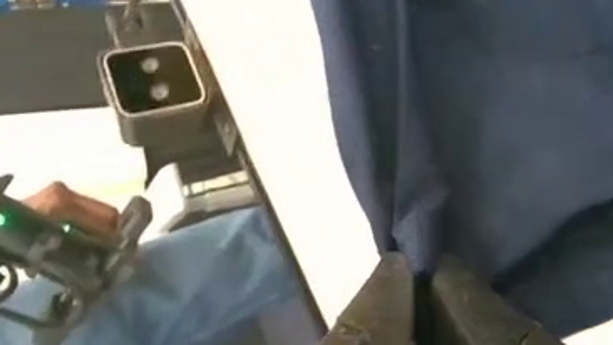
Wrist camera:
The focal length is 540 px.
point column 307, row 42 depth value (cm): 20.0
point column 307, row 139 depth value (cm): 22.0
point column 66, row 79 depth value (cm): 191.8
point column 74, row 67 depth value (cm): 192.2
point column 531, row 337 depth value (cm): 6.6
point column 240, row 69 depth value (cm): 26.5
